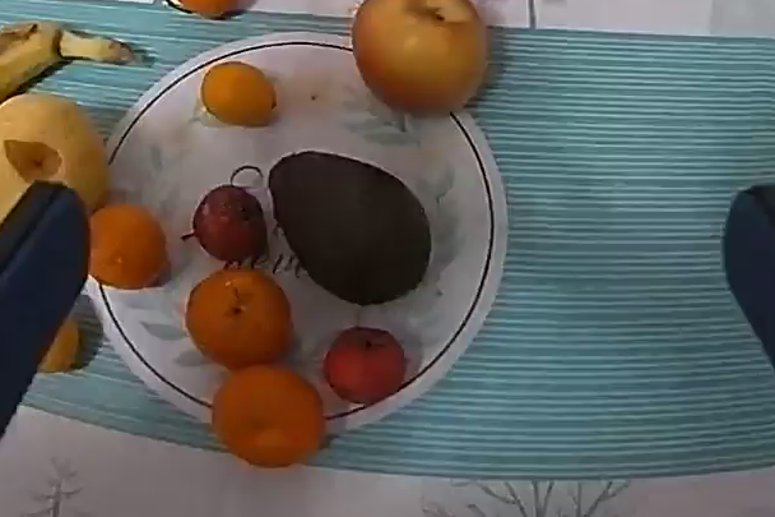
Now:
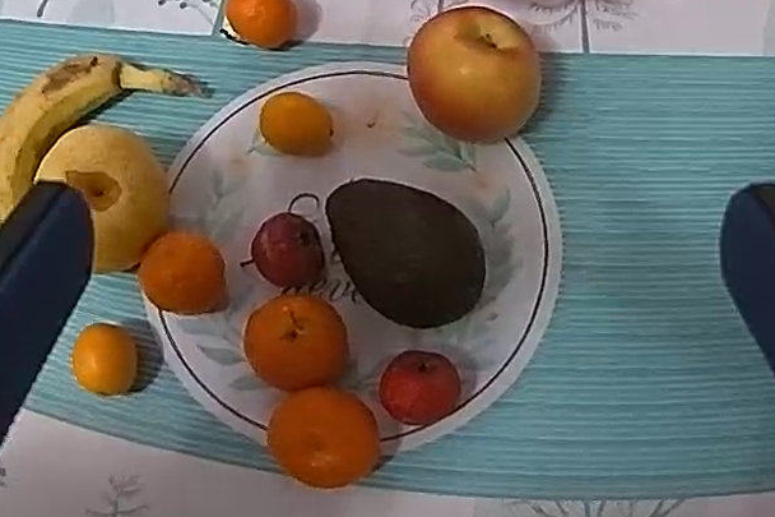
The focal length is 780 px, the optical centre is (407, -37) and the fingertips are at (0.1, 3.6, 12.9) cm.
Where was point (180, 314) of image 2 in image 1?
[121, 289]
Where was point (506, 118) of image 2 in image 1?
[452, 91]
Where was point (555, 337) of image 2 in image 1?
[500, 315]
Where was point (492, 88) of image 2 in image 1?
[439, 61]
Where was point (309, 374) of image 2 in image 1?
[253, 351]
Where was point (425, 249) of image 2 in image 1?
[368, 223]
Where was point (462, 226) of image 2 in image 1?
[406, 201]
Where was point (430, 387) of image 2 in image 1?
[375, 364]
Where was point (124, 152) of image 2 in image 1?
[64, 122]
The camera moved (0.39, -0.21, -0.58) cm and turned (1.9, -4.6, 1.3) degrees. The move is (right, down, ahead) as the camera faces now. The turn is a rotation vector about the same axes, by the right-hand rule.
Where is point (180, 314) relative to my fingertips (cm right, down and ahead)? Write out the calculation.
Match in image 1: (121, 289)
Lens distortion: too large to triangulate
Depth by eye: about 32.3 cm
Right of the camera: about -10.5 cm
Down from the camera: about 16.2 cm
Offset = (right, down, depth) - fingertips = (-10.5, 16.2, 32.3) - (0.1, 3.6, 12.9) = (-10.6, 12.6, 19.4) cm
Would closing now pinch that exact spot? no
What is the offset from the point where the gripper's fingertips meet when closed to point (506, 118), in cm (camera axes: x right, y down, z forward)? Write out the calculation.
Match in image 1: (452, 91)
Lens distortion: too large to triangulate
Depth by eye: about 35.3 cm
Right of the camera = (x - centre x) * depth / focal length = (506 - 407) * 35.3 / 780 = 4.5 cm
Down from the camera = (y - centre y) * depth / focal length = (118 - (-37)) * 35.3 / 780 = 7.0 cm
Offset = (right, down, depth) - fingertips = (4.5, 7.0, 35.3) - (0.1, 3.6, 12.9) = (4.4, 3.4, 22.4) cm
Would closing now pinch that exact spot? no
